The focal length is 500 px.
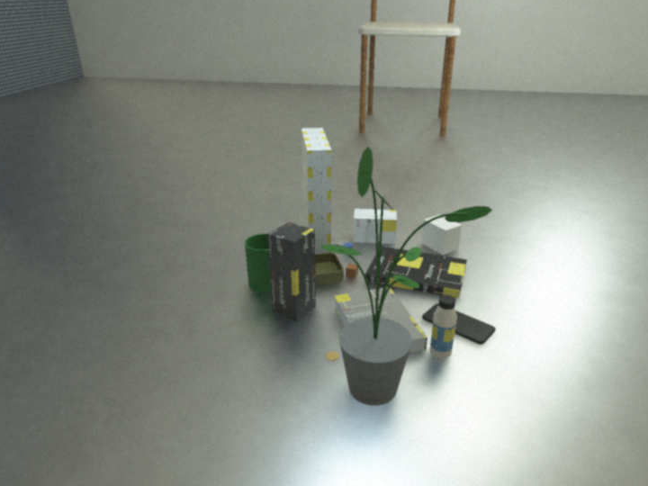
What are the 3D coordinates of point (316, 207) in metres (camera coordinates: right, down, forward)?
(-0.018, -0.085, 1.211)

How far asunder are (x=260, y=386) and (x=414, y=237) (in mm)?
689

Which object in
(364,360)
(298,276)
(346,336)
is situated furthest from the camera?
(298,276)

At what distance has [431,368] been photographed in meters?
0.912

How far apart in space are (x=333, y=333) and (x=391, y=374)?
9.28 inches

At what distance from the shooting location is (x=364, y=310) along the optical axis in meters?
1.022

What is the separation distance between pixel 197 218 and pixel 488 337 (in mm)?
927

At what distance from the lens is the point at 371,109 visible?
2.707m

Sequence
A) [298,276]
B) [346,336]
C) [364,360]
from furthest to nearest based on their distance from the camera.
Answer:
[298,276] → [346,336] → [364,360]

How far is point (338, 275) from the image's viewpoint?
1177 millimetres

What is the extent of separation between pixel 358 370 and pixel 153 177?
4.347 feet

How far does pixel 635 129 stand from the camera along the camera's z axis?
244.3 cm

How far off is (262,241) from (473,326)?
51.0 cm

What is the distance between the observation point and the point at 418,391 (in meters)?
0.859

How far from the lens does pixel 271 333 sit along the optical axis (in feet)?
3.316

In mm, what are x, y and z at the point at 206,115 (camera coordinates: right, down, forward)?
(-631, -683, 2714)

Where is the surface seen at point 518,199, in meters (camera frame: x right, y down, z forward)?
(0.644, -0.144, 1.639)

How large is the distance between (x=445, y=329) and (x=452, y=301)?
0.055 meters

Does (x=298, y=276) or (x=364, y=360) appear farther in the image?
(x=298, y=276)

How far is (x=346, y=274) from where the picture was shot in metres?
1.203

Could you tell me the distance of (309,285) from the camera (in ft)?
3.432

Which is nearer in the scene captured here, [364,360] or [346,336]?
[364,360]
